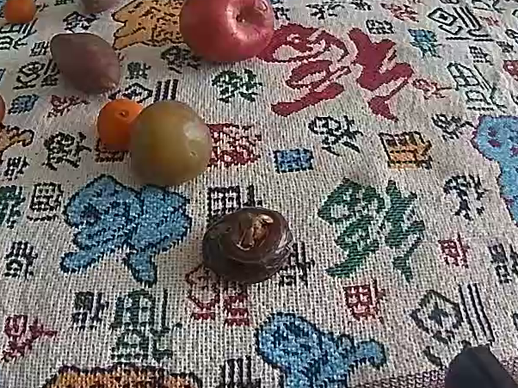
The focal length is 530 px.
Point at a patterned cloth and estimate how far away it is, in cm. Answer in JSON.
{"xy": [480, 168], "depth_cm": 31.6}
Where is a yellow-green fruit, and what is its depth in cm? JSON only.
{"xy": [169, 140], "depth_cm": 29.7}
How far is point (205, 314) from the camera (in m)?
0.260
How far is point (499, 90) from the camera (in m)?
0.372
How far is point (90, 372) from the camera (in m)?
0.239
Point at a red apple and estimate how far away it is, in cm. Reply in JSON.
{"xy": [227, 12], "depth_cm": 36.1}
